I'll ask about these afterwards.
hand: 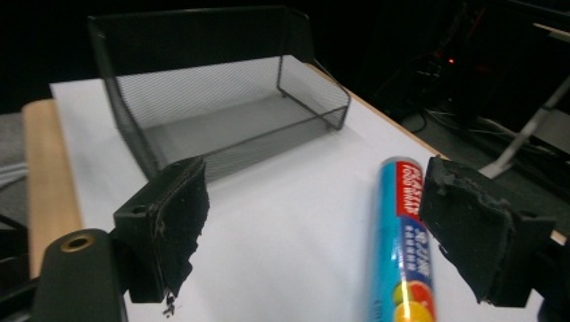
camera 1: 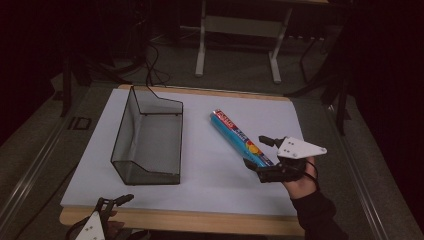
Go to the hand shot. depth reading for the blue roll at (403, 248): 27.2 cm
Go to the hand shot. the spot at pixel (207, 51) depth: 44.6 cm
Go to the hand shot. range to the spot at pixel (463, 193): 7.6 cm
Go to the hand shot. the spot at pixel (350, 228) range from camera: 35.4 cm
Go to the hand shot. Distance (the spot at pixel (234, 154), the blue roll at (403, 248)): 21.7 cm
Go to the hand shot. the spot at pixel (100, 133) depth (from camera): 41.7 cm
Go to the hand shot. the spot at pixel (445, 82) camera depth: 193.3 cm
